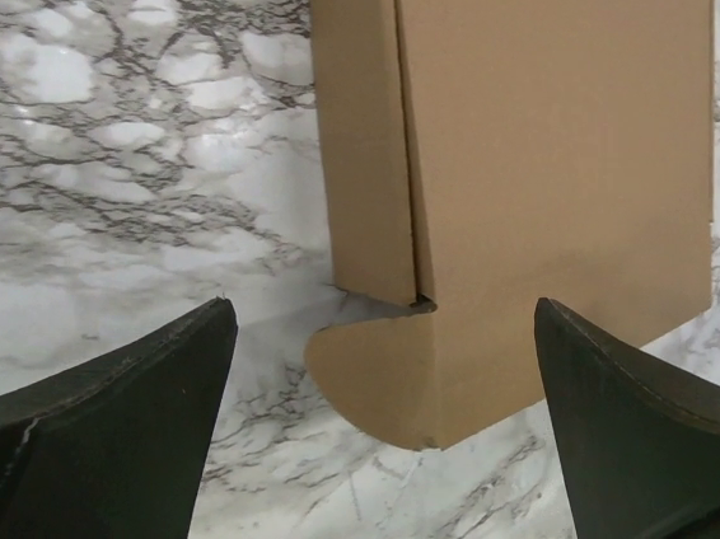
Robot, how far forward along the gripper's axis is the cardboard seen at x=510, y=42 from your fingertips? Give it in cm. Digits only.
14.6
L/R offset to the cardboard from the tips? Give it in cm. Digits only. Count right as positive.
+5.4
